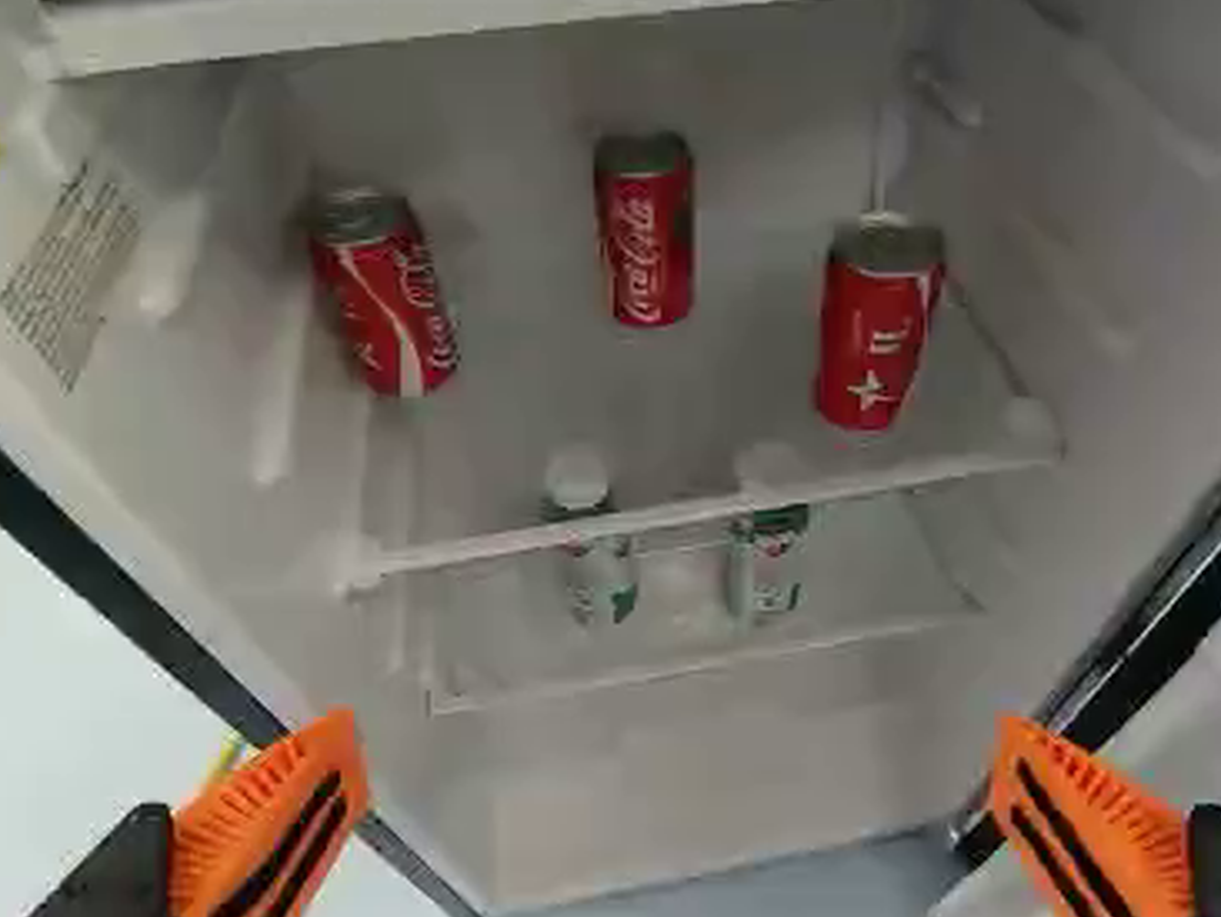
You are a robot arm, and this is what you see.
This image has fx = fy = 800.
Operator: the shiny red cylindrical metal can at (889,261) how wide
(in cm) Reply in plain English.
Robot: Around 5.1 cm, I'd say.
